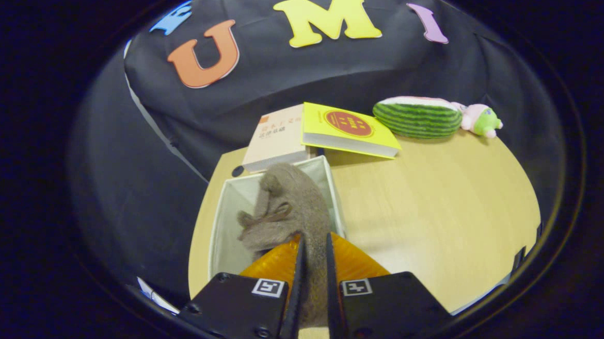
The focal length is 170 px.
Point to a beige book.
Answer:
(276,136)

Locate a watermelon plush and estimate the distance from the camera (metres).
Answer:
(418, 117), 0.342 metres

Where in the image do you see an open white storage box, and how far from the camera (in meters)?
(222, 223), 0.226 meters

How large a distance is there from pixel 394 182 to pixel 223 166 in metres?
0.591

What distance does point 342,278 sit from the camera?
0.235 feet

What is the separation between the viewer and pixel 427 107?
31.7cm

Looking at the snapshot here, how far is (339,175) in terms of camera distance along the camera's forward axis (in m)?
0.414

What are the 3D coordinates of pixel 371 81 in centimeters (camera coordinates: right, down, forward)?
(25.9, -39.1, 51.1)

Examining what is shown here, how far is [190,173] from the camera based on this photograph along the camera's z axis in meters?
0.779

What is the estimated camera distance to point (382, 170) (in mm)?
382

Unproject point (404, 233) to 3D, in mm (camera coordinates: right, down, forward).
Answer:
(199, 145, 257)

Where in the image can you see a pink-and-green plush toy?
(481, 119)

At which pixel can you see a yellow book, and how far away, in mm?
(349, 128), 379 mm

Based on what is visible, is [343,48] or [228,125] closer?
[343,48]

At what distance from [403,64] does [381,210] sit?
2.090 ft

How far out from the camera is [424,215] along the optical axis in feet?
0.863

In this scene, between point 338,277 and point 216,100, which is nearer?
point 338,277

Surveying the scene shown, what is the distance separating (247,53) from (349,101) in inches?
18.20

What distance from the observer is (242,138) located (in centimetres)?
71.9

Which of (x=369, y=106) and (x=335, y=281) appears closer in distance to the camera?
(x=335, y=281)

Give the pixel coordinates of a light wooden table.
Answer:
(434,208)

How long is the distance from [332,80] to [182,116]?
704 millimetres

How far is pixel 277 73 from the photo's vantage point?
509 millimetres
